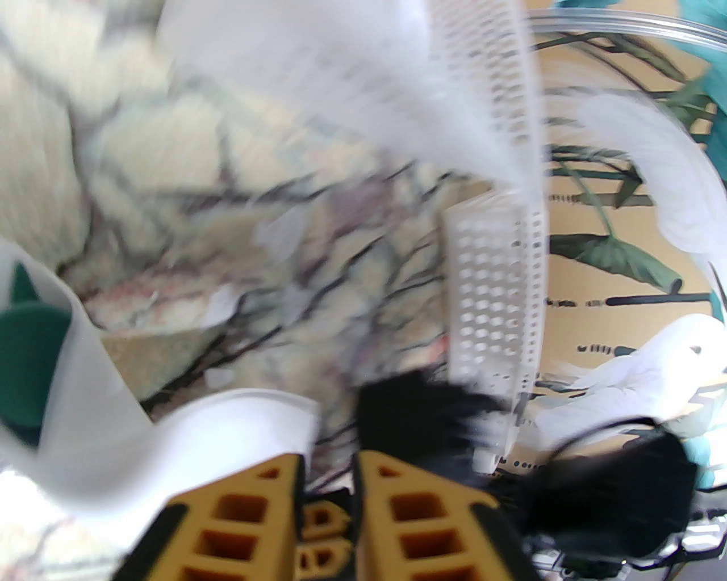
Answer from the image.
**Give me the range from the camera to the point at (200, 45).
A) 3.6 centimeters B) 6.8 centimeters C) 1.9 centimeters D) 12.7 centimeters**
D) 12.7 centimeters

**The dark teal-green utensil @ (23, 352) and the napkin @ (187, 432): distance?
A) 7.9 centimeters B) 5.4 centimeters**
A) 7.9 centimeters

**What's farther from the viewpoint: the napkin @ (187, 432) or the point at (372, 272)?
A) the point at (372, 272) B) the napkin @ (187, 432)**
A) the point at (372, 272)

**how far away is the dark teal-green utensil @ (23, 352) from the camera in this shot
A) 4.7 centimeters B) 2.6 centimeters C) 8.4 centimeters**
C) 8.4 centimeters

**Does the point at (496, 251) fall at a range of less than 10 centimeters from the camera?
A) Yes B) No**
B) No

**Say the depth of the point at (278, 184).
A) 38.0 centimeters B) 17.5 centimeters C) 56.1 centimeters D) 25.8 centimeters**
B) 17.5 centimeters

